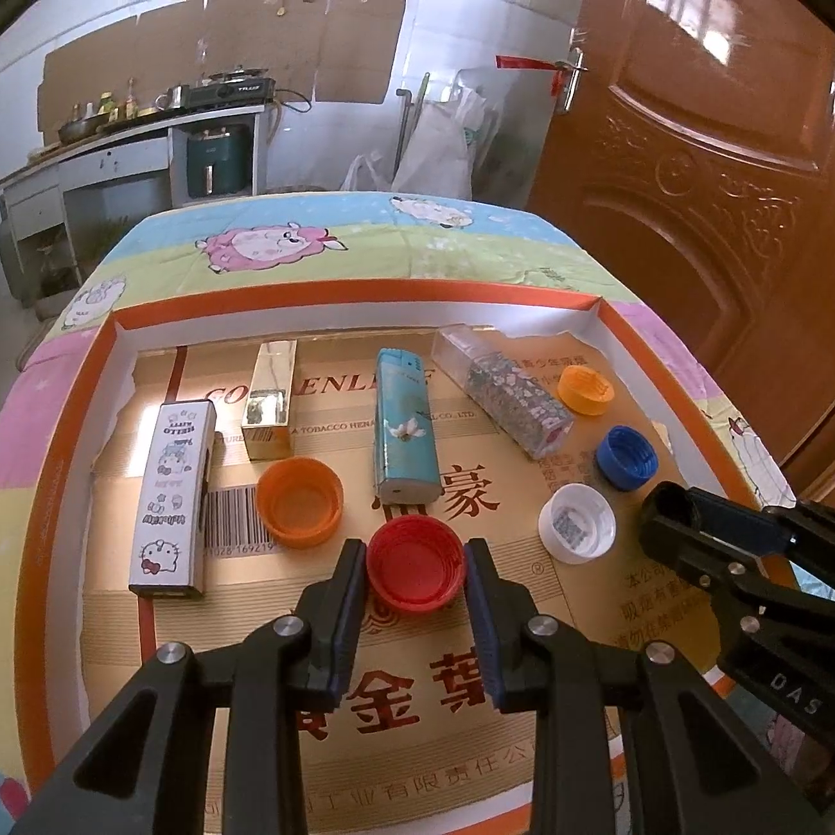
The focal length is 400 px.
In the actual world, the orange cap at column 298, row 491 is how far from the white cap at column 576, row 520?
A. 3 cm B. 11 cm C. 6 cm D. 19 cm
Answer: B. 11 cm
For this image, determine the depth of the orange cap at column 298, row 491.
A. 13 cm B. 26 cm
Answer: A. 13 cm
Estimate depth: the white cap at column 576, row 520.
A. 25 cm B. 15 cm C. 5 cm D. 9 cm
Answer: B. 15 cm
Set the gripper width for the orange cap at column 298, row 491: how wide is it? No need to be exact.
Answer: 3 cm
